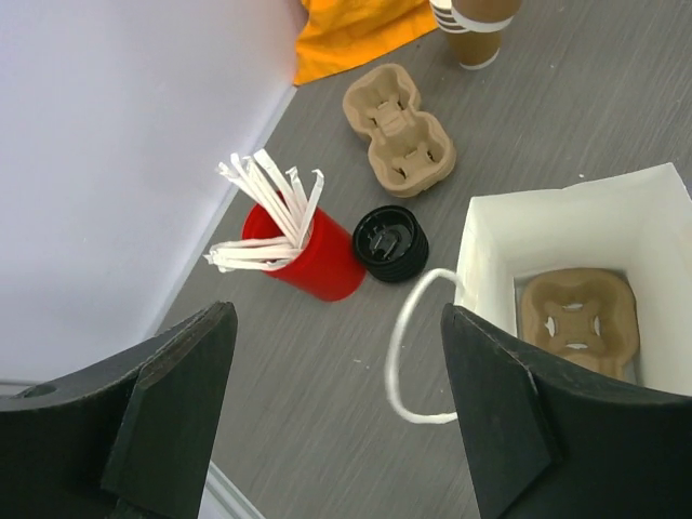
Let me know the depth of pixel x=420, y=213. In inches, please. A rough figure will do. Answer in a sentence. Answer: That's 24 inches.
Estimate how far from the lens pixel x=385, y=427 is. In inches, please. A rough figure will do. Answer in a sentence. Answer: I'd say 21 inches.
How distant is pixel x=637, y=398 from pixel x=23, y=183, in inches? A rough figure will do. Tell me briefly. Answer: Around 27 inches.
